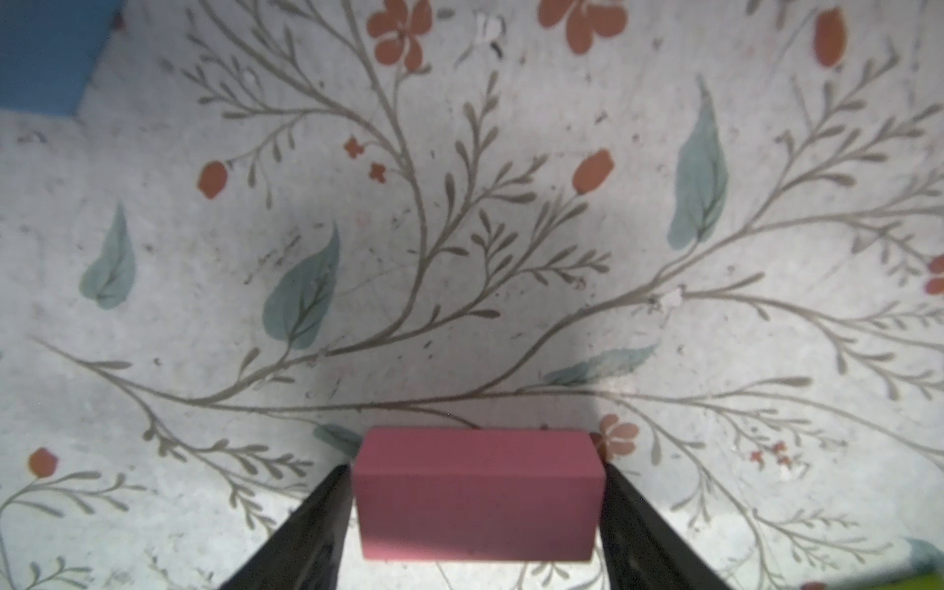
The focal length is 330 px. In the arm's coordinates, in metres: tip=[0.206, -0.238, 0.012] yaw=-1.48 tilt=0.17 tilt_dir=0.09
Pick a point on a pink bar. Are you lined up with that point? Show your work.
Pink bar: at (477, 498)
Spot straight below the gripper: (470, 487)
Offset right in the image ≈ 0.002 m
Offset up in the image ≈ 0.008 m (measured in the arm's xy plane; from this camera angle, the point appears below the landing spot)
Image right, in the arm's axes = (cos(yaw), sin(yaw)) = (cos(-1.48), sin(-1.48)) = (0.091, -0.996)
Image up, in the arm's axes = (-sin(yaw), cos(yaw)) = (0.996, 0.091)
Move = offset right × image right + offset up × image up = 0.002 × (0.091, -0.996) + 0.008 × (0.996, 0.091) = (0.008, -0.001) m
New position = tip + move = (0.206, -0.238) + (0.008, -0.001) = (0.214, -0.239) m
Distance to move = √(0.008² + (-0.001)²) = 0.008 m
Lined up (within 0.02 m)? 0.008 < 0.02, so yes
